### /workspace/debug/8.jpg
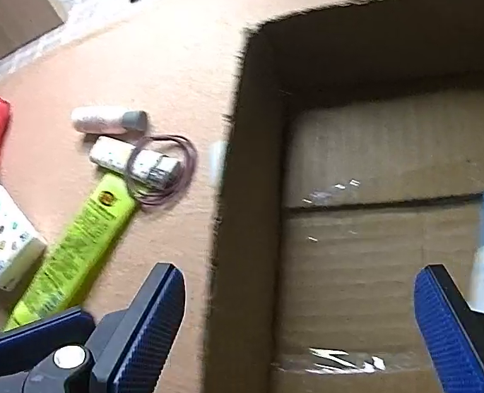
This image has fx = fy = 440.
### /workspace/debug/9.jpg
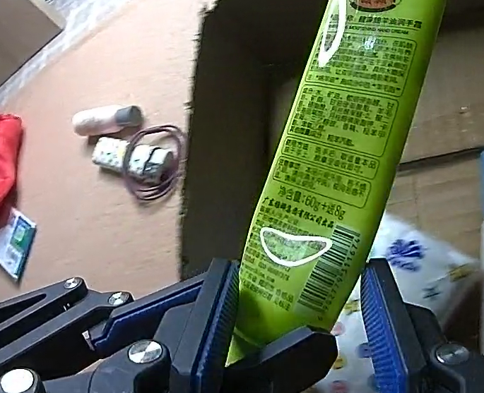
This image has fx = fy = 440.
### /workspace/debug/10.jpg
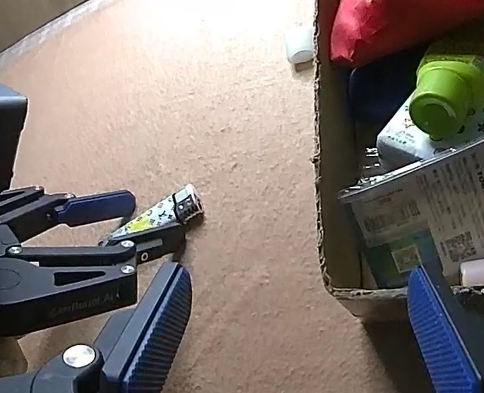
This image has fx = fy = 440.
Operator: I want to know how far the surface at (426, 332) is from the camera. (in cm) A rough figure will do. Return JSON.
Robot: {"answer_cm": 10}
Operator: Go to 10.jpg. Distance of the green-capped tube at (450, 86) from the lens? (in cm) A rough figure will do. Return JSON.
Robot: {"answer_cm": 18}
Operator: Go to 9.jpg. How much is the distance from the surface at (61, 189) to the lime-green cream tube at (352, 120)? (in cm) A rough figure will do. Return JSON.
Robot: {"answer_cm": 31}
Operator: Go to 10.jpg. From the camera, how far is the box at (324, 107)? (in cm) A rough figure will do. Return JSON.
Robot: {"answer_cm": 21}
